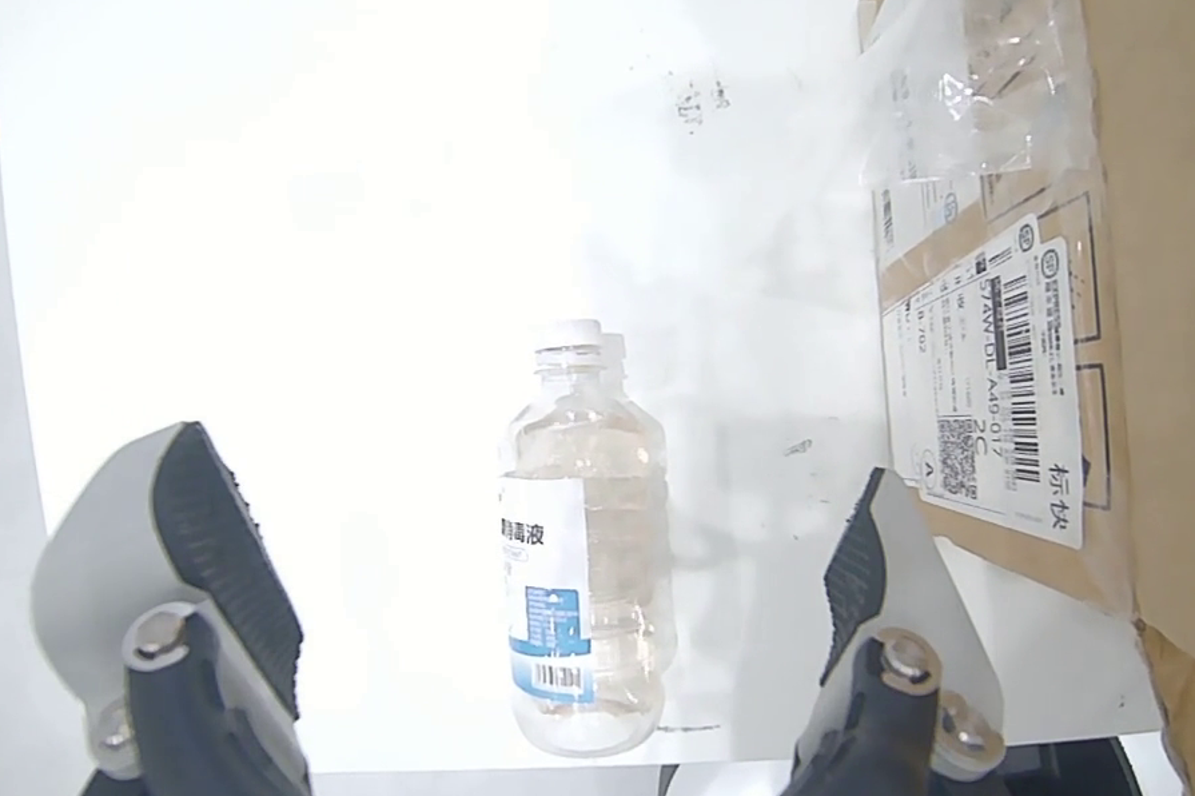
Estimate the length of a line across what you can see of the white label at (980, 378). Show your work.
Real size ~ 8.0 cm
Opposite edges: (972, 254), (991, 520)
Size in pixels = sqrt((991 - 972)**2 + (520 - 254)**2) = 267 px
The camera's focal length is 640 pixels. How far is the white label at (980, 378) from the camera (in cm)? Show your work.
Distance = focal length * real size / size in pixels = 640 * 8.0 / 267 = 19.2 cm
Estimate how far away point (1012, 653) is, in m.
0.28
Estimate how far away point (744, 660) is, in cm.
30.7
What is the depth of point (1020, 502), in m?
0.17
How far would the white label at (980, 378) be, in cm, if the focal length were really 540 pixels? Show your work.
Distance = focal length * real size / size in pixels = 540 * 8.0 / 267 = 16.2 cm
